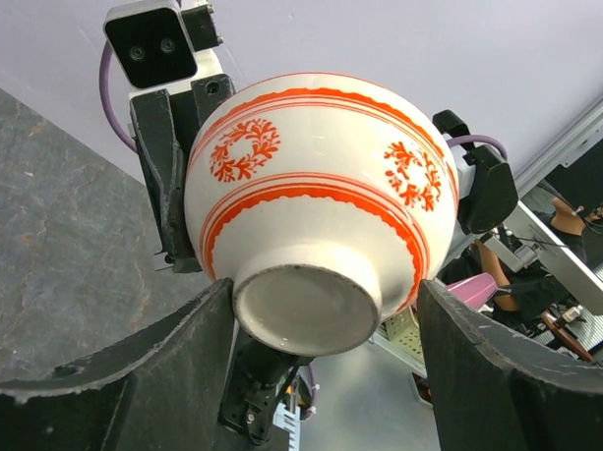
Input: In the real world, how wide is the bowl? I need it in centimeters. Roughly is fine.
Output: around 10 centimetres
Input: Give me the depth of the bowl. I need it in centimeters. Roughly is fine.
Output: around 13 centimetres
